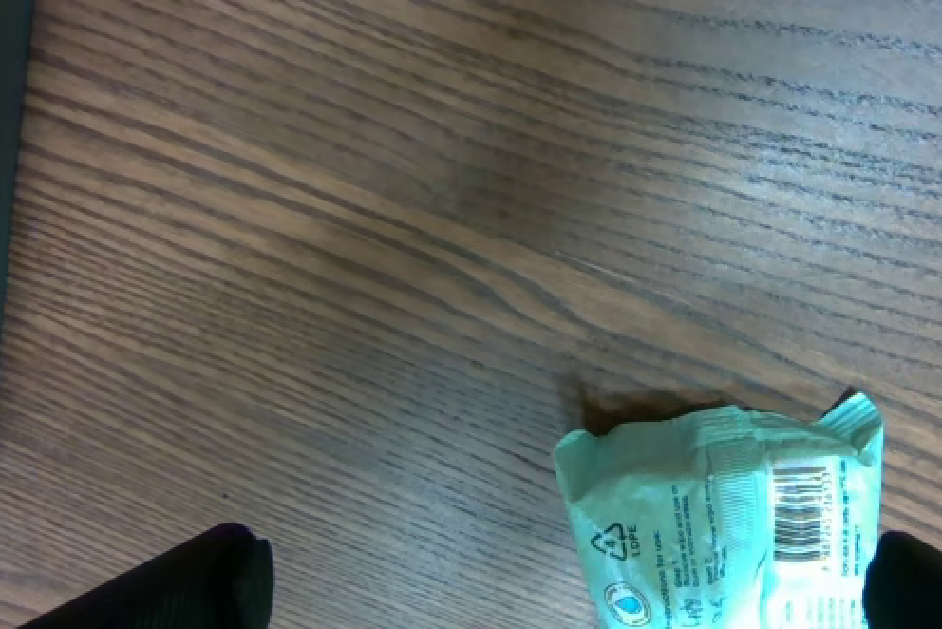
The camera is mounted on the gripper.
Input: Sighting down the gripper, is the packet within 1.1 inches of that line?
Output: no
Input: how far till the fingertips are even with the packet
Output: 2.0 inches
